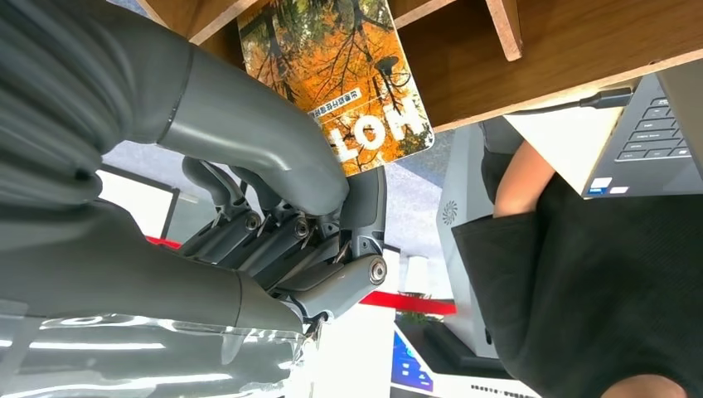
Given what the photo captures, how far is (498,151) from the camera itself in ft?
2.362

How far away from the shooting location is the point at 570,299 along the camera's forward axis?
1.795 feet

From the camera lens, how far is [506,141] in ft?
2.240

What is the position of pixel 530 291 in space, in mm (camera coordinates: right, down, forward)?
(303, 147, 595)

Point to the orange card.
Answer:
(335, 80)

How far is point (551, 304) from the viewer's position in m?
0.566

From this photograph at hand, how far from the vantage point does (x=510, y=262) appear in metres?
0.603

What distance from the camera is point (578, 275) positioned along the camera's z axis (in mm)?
546

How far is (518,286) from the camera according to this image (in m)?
0.597

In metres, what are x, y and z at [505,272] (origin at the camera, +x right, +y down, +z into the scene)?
(0.265, 0.117, 0.607)

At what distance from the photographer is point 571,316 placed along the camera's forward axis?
544 mm
